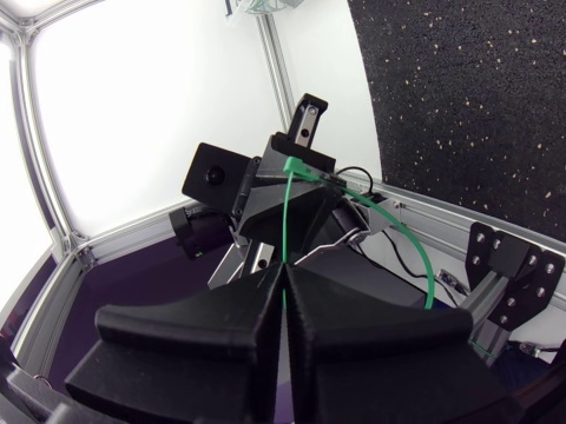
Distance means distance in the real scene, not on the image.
**Question:** Estimate the distance that separates pixel [221, 297] and pixel [420, 262]. Roughly is fine.
**Answer:** 532 mm

**Question:** Estimate the distance that separates pixel [460, 283] and pixel [176, 167]. Roughly is fine.
**Answer:** 744 mm

**Question:** Estimate the distance that separates pixel [158, 287] and pixel [179, 260]. Roughly is fine.
**Answer:** 411 mm

**Question:** Compare pixel [460, 283] with pixel [176, 167]: which one is closer to the camera?
**Answer:** pixel [460, 283]

**Question:** Would pixel [302, 144] be more than 100 mm from the camera in this shot?
**Answer:** yes

**Question:** Which is further into the scene, pixel [221, 297] or pixel [158, 287]?
**Answer:** pixel [158, 287]

**Question:** Now determine: pixel [179, 260] or pixel [420, 262], which is farther from the camera?
**Answer:** pixel [179, 260]

